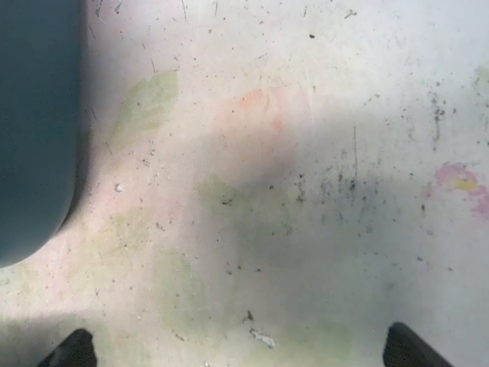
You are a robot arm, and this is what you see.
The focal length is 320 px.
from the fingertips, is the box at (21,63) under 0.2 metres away yes
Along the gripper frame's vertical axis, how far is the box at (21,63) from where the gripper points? up by 0.062 metres
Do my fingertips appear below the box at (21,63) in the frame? yes
